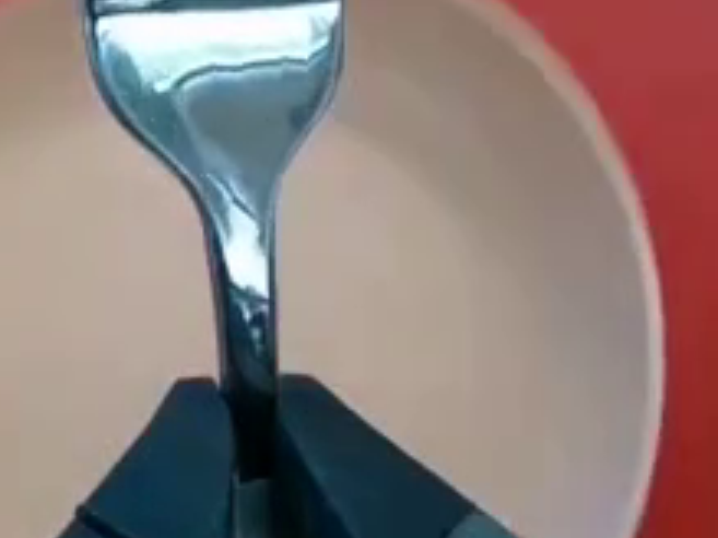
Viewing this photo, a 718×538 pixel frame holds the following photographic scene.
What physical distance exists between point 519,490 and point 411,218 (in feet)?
0.262

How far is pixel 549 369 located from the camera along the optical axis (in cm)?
27.5

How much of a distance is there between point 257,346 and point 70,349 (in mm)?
227

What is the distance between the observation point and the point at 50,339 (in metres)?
0.318

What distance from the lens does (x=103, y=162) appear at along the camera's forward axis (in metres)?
0.333

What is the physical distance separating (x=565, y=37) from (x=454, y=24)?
0.045 m

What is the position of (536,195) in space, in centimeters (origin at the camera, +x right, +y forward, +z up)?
(4.3, 28.3, 1.9)

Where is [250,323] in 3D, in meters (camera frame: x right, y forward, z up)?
(-0.011, 0.103, -0.005)

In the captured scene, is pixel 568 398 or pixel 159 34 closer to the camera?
pixel 159 34

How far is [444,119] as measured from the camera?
0.984 ft

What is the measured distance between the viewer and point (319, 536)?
0.257 ft

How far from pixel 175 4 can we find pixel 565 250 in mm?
185

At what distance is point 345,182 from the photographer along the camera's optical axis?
0.312m

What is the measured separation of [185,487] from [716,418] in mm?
224

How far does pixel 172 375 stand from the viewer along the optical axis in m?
0.306

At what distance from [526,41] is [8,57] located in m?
0.163

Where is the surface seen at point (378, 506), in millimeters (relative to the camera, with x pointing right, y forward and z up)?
(1, 79, -17)

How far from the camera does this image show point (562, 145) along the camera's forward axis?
10.83 inches

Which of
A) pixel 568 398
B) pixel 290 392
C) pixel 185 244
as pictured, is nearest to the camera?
pixel 290 392

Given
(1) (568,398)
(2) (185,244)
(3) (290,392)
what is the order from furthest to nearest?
1. (2) (185,244)
2. (1) (568,398)
3. (3) (290,392)

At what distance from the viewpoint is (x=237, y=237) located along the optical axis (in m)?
0.104
